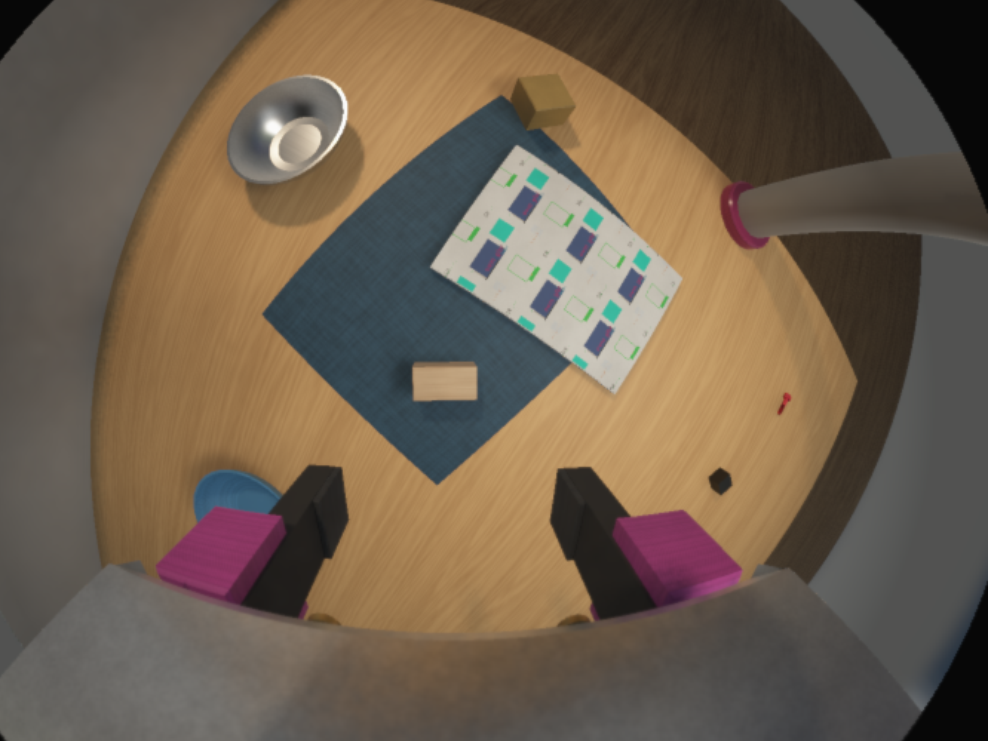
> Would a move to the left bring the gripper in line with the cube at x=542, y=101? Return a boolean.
False
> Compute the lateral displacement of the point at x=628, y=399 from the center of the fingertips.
Best guess: 19.5 cm right.
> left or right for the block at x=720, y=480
Right for the block at x=720, y=480.
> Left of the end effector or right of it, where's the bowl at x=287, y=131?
Should be left.
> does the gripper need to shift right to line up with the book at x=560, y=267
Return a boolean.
True
